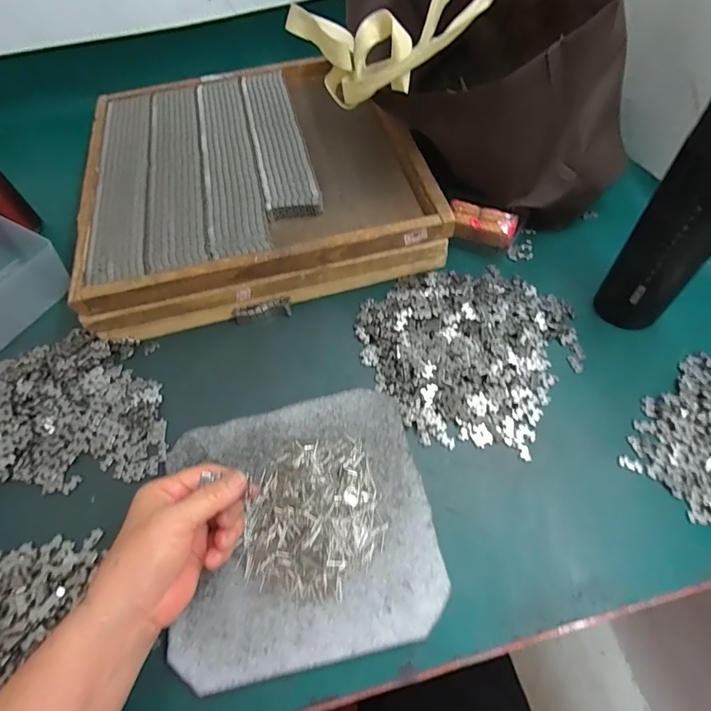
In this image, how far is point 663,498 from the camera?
0.351 m

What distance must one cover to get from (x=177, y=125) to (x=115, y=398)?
379 mm

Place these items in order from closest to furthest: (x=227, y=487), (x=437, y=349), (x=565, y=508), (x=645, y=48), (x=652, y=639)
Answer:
1. (x=227, y=487)
2. (x=565, y=508)
3. (x=437, y=349)
4. (x=645, y=48)
5. (x=652, y=639)

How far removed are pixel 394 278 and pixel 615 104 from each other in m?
0.315

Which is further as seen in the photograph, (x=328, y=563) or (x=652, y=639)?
(x=652, y=639)

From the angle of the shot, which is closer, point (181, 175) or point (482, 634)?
point (482, 634)

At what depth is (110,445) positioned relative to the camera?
15.99 inches

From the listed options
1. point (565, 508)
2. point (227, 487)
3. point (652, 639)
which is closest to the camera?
point (227, 487)

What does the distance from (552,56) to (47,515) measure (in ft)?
1.949

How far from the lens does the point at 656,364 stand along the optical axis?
0.418 meters

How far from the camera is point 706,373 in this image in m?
0.398

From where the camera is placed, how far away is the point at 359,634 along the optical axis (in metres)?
0.309

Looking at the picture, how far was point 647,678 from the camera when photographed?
79.9 centimetres

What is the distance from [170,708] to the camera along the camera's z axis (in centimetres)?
29.9

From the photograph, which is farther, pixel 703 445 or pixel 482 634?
pixel 703 445

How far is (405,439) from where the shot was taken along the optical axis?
388 millimetres

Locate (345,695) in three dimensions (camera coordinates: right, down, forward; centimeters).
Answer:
(-0.7, 24.1, 29.8)

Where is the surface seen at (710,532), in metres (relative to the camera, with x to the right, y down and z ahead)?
(0.282, 0.140, 0.334)

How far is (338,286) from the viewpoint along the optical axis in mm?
491

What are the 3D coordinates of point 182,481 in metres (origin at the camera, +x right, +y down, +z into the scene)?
(-0.132, 0.097, 0.322)

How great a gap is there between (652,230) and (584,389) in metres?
0.153

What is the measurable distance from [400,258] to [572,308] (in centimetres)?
19.5

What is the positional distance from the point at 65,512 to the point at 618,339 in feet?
1.843
